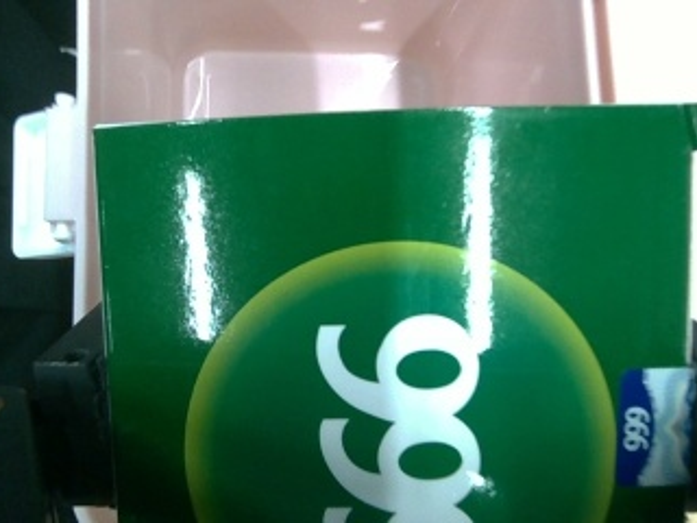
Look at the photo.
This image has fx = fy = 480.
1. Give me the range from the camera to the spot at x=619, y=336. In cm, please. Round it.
7 centimetres.
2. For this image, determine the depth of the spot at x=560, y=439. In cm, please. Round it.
7 centimetres.
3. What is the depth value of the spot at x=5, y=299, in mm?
234 millimetres.
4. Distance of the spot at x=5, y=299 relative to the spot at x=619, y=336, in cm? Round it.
27 centimetres.
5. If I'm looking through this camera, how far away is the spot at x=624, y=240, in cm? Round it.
7 centimetres.
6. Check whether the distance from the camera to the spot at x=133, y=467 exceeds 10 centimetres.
No.
